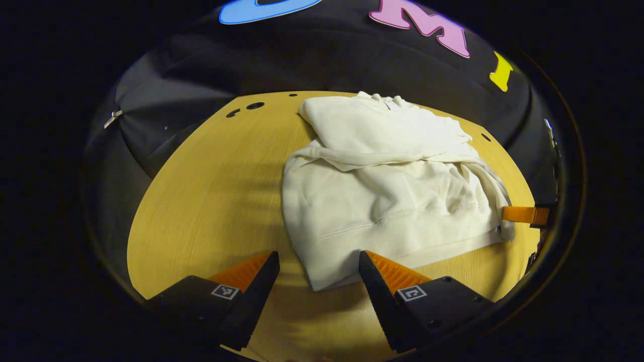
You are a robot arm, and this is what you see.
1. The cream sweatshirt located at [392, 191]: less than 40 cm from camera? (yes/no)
Yes
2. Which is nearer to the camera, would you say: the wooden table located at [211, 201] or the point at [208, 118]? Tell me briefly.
The wooden table located at [211, 201] is closest.
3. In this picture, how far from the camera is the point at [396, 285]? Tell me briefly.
The depth is 7.5 cm.
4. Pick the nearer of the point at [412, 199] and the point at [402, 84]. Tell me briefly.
The point at [412, 199] is closest.
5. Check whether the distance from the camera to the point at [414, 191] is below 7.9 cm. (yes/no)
No
